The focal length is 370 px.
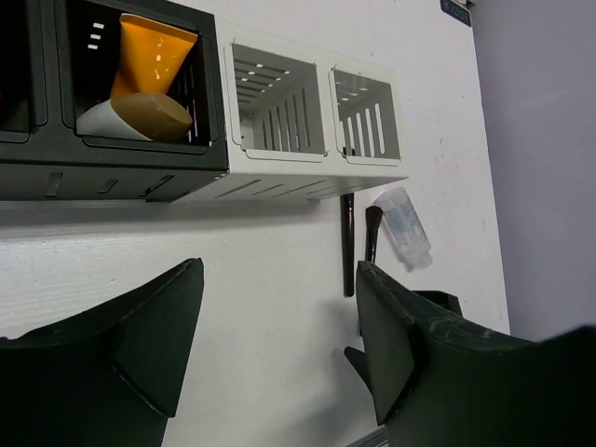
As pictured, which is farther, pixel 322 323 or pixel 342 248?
pixel 342 248

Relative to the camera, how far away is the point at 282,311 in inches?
15.86

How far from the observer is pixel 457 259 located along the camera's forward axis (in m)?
0.617

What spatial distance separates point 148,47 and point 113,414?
0.705ft

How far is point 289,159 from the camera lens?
0.867ft

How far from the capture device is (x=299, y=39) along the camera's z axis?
17.95 inches

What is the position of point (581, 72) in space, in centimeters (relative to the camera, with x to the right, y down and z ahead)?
(51.3, -27.3, 63.8)

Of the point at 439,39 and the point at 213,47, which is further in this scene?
the point at 439,39

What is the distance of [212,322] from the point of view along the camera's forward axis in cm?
35.5

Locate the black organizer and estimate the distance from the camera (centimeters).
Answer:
[112,177], 21.8 centimeters

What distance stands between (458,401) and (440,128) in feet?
2.109

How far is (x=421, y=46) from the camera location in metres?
0.619

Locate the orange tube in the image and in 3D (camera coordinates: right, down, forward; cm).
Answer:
(149,56), at (-8.8, -10.7, 22.6)

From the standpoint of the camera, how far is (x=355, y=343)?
461mm

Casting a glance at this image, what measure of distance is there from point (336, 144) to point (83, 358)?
255 mm

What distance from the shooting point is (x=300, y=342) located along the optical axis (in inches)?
16.23

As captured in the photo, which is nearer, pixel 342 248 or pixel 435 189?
pixel 342 248

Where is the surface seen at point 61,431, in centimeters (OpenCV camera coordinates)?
(-4.2, 3.7, 6.6)

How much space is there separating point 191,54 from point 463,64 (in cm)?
63.8
